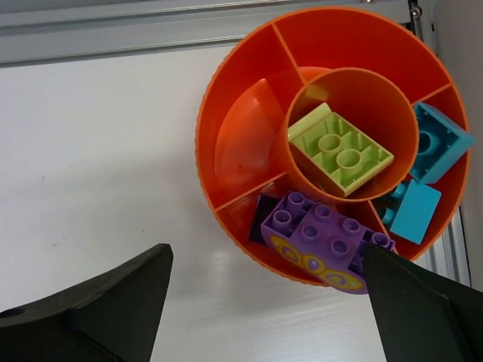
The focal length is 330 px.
In a Cartesian frame with y pointing up over the image, would subtracting the y of the purple brick @ (325, 240) from the y of the yellow-green brick @ (339, 152) give a positive or negative number?
positive
Which side edge of the frame is the yellow-green brick @ (339, 152) farthest from: right or left?
left
If you covered the left half of this photo with your hand, would most of the purple brick @ (325, 240) still be visible?
yes
Suppose a robot must pull the purple brick @ (325, 240), not push it, so it ends up further off-centre in the image. Which side of the purple brick @ (325, 240) should the gripper hold, right or left?
right
